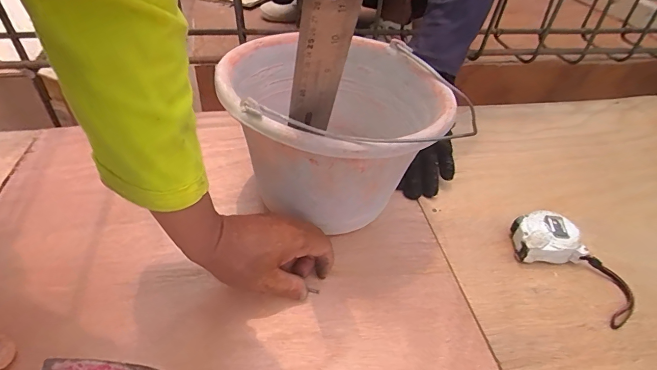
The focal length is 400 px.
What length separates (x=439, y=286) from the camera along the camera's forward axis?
0.438 meters

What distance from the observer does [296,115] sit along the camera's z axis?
0.340 meters

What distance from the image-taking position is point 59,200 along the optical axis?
49.6 centimetres

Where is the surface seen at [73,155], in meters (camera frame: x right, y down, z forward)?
(-0.357, -0.041, 0.559)

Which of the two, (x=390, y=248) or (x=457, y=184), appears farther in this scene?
(x=457, y=184)

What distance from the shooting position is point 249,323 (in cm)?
38.2

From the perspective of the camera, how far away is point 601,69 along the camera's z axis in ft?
4.016

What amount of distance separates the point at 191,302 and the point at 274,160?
0.165m

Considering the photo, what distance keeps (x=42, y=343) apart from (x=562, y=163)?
731 millimetres

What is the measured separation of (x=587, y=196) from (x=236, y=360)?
0.545 metres

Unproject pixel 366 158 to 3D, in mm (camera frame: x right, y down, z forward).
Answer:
(33, -23, 347)

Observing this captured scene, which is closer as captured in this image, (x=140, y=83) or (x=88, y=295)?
(x=140, y=83)

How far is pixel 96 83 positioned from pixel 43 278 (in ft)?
0.880

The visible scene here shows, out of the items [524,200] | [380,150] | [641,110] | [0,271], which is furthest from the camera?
[641,110]

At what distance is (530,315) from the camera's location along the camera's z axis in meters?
0.421

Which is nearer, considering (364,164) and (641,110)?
(364,164)

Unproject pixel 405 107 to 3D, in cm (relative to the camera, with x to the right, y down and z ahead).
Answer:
(9.2, -9.3, 48.2)

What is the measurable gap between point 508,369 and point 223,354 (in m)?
0.263

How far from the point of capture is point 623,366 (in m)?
0.386

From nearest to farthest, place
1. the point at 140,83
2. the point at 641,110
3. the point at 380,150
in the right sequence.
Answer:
the point at 140,83 < the point at 380,150 < the point at 641,110

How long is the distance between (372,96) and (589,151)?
42.9 centimetres

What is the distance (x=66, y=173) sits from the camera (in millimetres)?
536

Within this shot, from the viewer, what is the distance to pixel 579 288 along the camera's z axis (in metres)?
0.450
